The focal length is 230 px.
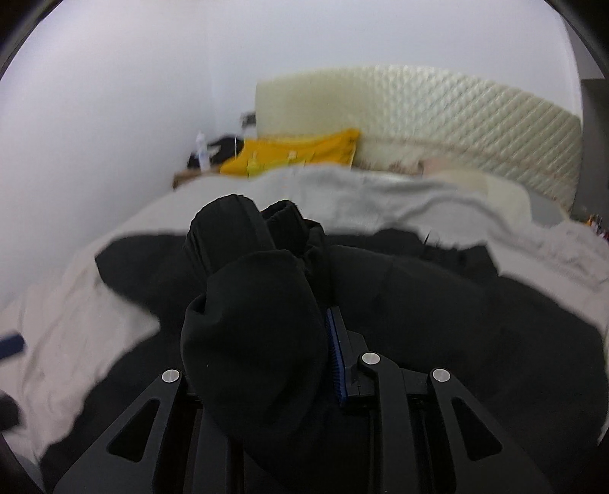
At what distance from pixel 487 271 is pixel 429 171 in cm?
58.7

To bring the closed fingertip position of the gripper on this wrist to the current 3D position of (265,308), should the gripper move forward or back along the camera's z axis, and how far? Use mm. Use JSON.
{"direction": "back", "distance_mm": 46}

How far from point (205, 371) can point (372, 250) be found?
0.303 meters

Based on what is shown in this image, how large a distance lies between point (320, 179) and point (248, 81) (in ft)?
3.545

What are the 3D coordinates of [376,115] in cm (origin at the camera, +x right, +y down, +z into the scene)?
(32.3, -60.6, 86.4)

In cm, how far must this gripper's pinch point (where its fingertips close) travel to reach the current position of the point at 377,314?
5.2

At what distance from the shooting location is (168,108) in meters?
1.050

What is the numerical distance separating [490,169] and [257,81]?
1.259 m

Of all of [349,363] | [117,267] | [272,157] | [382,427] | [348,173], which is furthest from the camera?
[272,157]

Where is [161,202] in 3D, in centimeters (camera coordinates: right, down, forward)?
(-55.6, -20.2, 78.5)

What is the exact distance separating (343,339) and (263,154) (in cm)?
106.0

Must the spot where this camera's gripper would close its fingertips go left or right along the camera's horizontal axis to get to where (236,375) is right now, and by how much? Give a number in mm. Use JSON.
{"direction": "left", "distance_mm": 23}

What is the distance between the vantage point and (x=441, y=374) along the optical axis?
0.063 m

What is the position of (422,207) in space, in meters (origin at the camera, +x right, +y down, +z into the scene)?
(0.279, -0.108, 0.491)

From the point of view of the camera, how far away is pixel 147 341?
0.223 m

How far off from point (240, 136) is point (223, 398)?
5.201ft

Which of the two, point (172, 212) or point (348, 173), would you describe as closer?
point (348, 173)

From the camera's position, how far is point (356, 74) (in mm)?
804

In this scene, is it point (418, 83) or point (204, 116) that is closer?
point (418, 83)

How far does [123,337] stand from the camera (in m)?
0.254

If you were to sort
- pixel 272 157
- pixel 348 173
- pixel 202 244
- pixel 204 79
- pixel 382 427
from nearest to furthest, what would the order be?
pixel 382 427 → pixel 202 244 → pixel 348 173 → pixel 272 157 → pixel 204 79

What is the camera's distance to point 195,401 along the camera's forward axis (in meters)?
0.062

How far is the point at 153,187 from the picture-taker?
1148 mm

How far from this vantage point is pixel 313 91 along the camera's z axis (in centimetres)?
93.2

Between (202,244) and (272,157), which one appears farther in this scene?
(272,157)

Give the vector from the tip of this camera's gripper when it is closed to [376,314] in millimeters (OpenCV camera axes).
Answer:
(48, 4, 18)

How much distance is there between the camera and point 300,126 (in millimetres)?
1052
